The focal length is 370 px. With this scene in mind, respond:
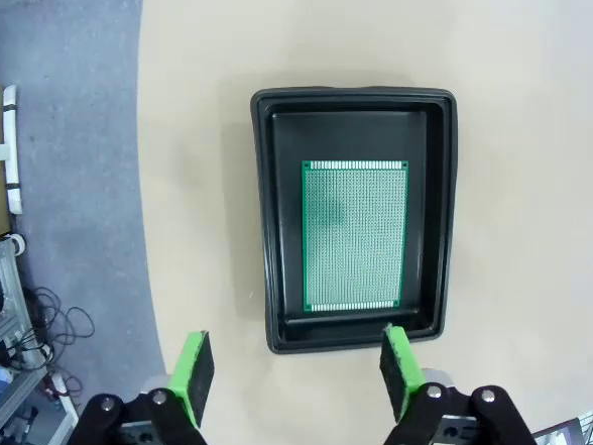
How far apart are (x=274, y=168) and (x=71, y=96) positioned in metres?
1.131

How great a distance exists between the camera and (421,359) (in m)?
0.310

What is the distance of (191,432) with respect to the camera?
0.086m

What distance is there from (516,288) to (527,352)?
3.53 inches

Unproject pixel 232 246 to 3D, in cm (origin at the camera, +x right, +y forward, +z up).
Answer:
(-4.9, 27.5, -1.8)

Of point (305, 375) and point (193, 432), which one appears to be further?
point (305, 375)

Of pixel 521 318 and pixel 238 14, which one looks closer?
pixel 238 14

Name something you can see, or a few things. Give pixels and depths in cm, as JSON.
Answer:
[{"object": "BCB", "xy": [356, 236], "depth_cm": 27.5}]

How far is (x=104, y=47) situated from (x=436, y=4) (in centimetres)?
112.0

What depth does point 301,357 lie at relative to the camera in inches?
11.94

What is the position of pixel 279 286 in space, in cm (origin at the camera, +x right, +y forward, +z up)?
(-1.3, 27.2, -4.8)

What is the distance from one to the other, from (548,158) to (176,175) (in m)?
0.313

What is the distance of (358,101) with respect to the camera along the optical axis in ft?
0.742

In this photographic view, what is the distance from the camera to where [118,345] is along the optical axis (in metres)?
1.273

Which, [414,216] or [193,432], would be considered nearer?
[193,432]

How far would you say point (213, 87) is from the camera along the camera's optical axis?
0.802 feet

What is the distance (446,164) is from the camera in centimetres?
23.8

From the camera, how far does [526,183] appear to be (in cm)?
27.2
